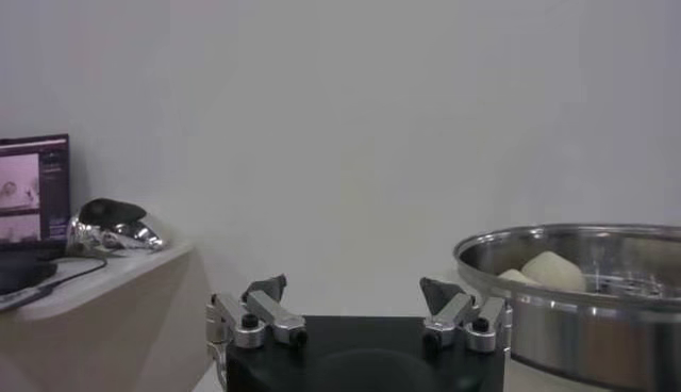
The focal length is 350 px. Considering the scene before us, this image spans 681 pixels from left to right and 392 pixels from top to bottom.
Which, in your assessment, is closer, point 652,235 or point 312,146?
point 652,235

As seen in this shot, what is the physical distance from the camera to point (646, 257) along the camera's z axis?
1.467ft

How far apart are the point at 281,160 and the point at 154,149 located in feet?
0.970

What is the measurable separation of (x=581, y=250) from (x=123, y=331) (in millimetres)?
945

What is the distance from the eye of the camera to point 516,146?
27.46 inches

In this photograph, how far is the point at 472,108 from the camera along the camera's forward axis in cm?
70.4

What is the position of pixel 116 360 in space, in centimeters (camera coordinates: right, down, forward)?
(-53.6, 37.9, 83.1)

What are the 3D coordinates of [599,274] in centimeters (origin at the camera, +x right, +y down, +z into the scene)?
(35.3, 9.9, 47.4)

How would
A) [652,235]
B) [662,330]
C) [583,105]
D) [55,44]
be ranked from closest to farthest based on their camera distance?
[662,330]
[652,235]
[583,105]
[55,44]

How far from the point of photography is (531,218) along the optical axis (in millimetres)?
702

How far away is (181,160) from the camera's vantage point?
30.79 inches

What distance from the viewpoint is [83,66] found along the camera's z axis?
799 mm

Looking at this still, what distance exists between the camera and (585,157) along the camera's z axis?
68.1cm

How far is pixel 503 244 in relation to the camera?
495 millimetres

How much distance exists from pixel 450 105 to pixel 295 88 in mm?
324

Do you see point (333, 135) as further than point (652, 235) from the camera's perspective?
Yes

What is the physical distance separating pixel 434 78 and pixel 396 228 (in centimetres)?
31.5

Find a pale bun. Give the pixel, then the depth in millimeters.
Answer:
(554,270), 449 millimeters
